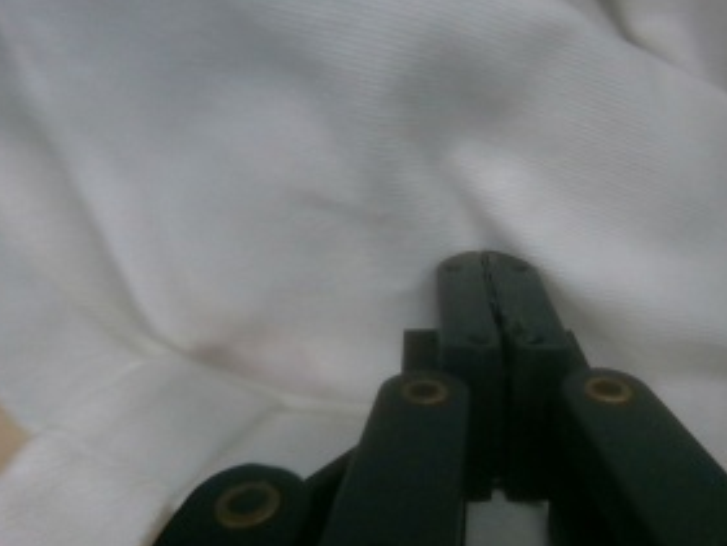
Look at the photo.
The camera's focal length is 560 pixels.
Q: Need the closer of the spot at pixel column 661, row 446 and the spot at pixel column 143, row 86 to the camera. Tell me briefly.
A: The spot at pixel column 661, row 446, it seems.
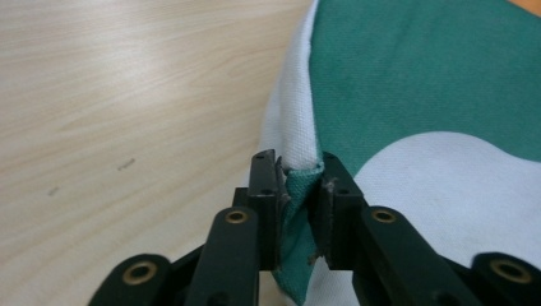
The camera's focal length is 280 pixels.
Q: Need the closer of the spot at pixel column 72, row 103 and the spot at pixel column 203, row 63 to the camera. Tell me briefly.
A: The spot at pixel column 72, row 103, it seems.
